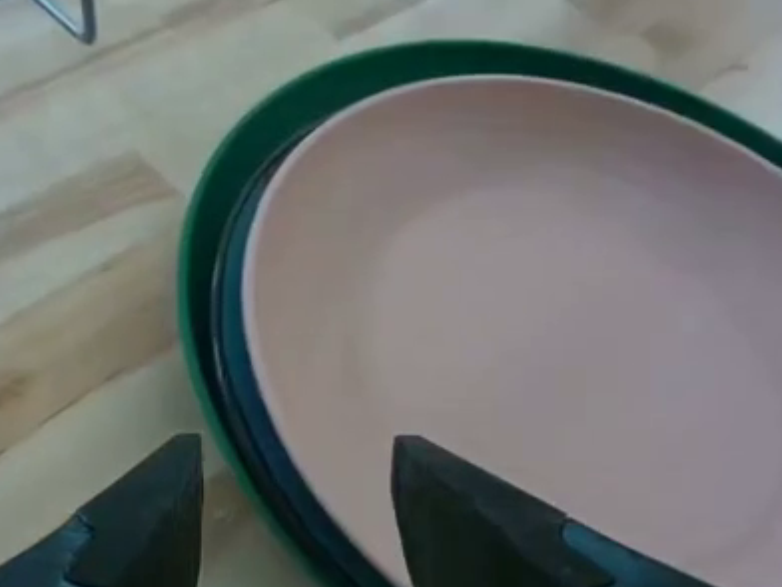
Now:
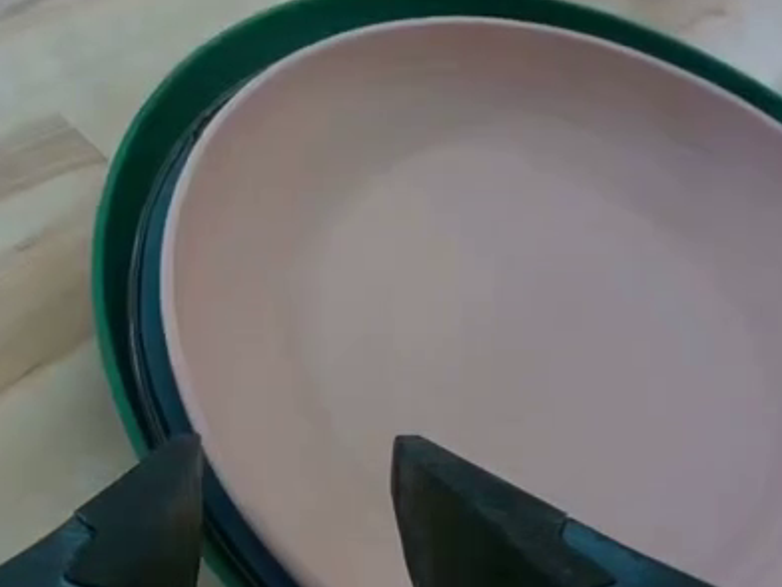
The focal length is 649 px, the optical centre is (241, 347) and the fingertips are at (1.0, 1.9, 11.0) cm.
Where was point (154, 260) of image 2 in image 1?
[234, 280]
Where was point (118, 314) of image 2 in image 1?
[201, 328]
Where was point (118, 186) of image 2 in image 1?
[197, 219]
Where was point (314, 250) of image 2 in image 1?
[368, 276]
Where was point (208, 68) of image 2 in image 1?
[273, 117]
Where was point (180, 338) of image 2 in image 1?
[261, 346]
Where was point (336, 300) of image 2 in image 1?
[387, 321]
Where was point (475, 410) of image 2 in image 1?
[510, 421]
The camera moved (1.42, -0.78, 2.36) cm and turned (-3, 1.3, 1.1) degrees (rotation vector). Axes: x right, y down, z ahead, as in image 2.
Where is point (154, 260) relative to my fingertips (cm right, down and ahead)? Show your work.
Same point in image 1: (234, 280)
Lens distortion: small
Without the rotation = (234, 280) rotated by (3, -1.3, -1.1) degrees = (218, 246)
Disparity in x = 218 - 154 = 64 px
Pixels from centre = 218 - 241 = -23 px
Depth = (focal length * move right - pixels from centre * move ahead) / disparity = (649 * 1.42 - (-23) * 2.36) / 64 = (921.58 - (-54.28)) / 64 = 975.86 / 64 = 15.2 cm
Right of the camera = (x - centre x) * depth / focal length = (154 - 241) * 15.2 / 649 = -2.0 cm
Down from the camera = (y - centre y) * depth / focal length = (260 - 347) * 15.2 / 649 = -2.0 cm
Offset = (right, down, depth) - fingertips = (-2.0, -2.0, 15.2) - (1.0, 1.9, 11.0) = (-3.0, -3.9, 4.2) cm
Between the fingers? no
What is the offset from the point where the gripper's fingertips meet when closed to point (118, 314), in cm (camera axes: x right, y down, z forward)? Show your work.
Same point in image 1: (201, 328)
Lens distortion: small
Without the rotation = (201, 328) rotated by (3, -1.3, -1.1) degrees = (185, 295)
Disparity in x = 185 - 118 = 67 px
Pixels from centre = 185 - 241 = -56 px
Depth = (focal length * move right - pixels from centre * move ahead) / disparity = (649 * 1.42 - (-56) * 2.36) / 67 = (921.58 - (-132.16)) / 67 = 1053.74 / 67 = 15.7 cm
Right of the camera = (x - centre x) * depth / focal length = (118 - 241) * 15.7 / 649 = -3.0 cm
Down from the camera = (y - centre y) * depth / focal length = (314 - 347) * 15.7 / 649 = -0.8 cm
Offset = (right, down, depth) - fingertips = (-3.0, -0.8, 15.7) - (1.0, 1.9, 11.0) = (-4.0, -2.7, 4.7) cm
Between the fingers? no
